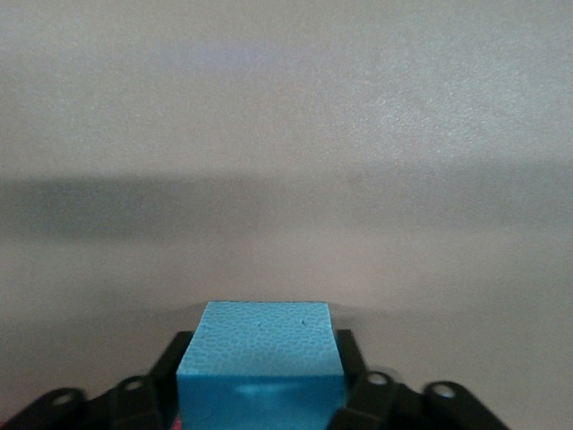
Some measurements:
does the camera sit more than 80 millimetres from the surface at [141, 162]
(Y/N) Y
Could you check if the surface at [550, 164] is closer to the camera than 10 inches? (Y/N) Y
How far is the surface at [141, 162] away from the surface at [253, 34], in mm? 77 millimetres
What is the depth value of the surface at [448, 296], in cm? 17.4 centimetres
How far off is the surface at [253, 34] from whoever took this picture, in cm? 15.1 centimetres
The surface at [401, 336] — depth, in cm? 17.7 centimetres
